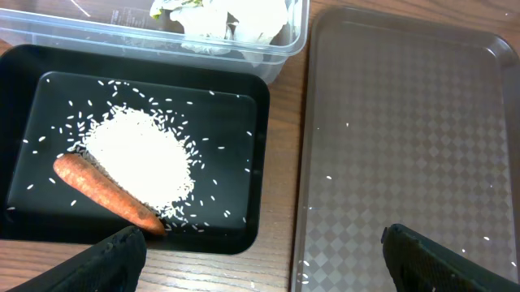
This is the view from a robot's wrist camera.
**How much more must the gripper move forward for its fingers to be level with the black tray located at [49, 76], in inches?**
9.1 in more.

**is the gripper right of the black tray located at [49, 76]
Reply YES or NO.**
YES

